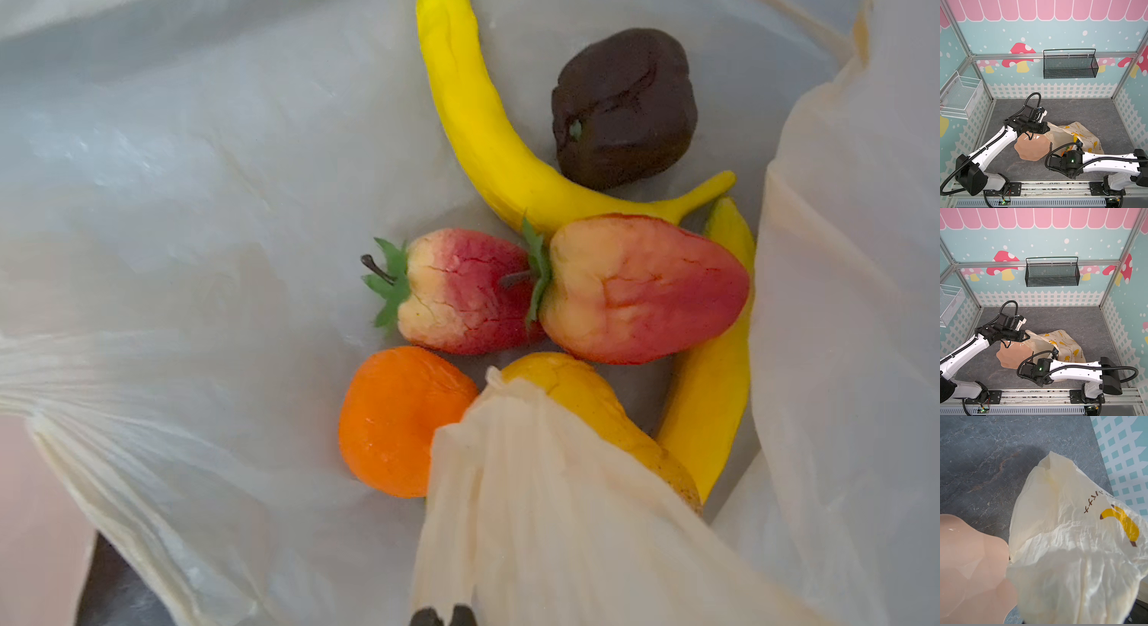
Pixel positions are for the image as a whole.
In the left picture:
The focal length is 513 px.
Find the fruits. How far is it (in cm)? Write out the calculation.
Pixel: (638, 290)
Opposite edges: (554, 282), (745, 301)
Size in pixels = √((745 − 554)² + (301 − 282)²) = 192 px
True size ≈ 7.1 cm
Depth = focal length × true size ÷ size in pixels = 513 × 7.1 ÷ 192 = 19.0 cm
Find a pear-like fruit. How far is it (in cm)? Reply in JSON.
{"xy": [586, 396], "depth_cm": 19.6}
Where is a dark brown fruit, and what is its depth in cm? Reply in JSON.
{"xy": [622, 109], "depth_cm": 20.3}
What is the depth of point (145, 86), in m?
0.289
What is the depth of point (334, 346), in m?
0.255
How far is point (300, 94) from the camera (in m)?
0.276
